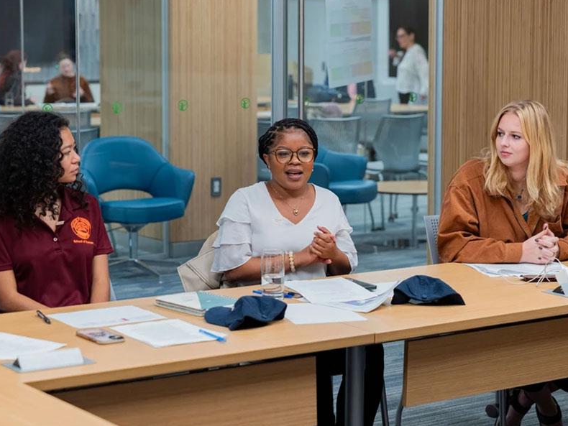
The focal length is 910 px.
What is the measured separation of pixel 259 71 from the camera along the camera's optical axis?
247 inches

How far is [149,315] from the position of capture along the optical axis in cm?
273

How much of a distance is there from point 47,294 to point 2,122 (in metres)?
2.63

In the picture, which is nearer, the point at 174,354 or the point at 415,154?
the point at 174,354

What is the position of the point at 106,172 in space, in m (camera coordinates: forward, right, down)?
(5.93, -1.16, -0.27)

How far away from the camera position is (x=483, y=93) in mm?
5699

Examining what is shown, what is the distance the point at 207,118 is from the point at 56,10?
1.23m

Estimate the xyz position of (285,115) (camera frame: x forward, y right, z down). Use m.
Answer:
(6.39, 0.01, -0.69)

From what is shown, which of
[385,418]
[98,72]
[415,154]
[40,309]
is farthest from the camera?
[415,154]

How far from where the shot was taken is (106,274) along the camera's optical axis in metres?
3.33

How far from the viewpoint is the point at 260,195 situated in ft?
11.8

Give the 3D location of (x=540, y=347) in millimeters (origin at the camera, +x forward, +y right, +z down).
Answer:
(2929, 828, 434)

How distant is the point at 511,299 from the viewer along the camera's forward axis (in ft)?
9.82

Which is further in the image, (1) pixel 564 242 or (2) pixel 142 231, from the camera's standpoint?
(2) pixel 142 231

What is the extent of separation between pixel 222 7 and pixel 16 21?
4.55ft

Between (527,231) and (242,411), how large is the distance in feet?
5.98

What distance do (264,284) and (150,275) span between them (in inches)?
133

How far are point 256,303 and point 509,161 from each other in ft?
5.08

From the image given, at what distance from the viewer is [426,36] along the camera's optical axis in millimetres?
6550

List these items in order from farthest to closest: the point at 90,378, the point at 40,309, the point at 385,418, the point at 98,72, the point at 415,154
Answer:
the point at 415,154
the point at 98,72
the point at 385,418
the point at 40,309
the point at 90,378

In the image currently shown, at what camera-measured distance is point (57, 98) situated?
18.6ft

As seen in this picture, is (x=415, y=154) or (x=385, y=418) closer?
(x=385, y=418)

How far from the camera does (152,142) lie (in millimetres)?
6108
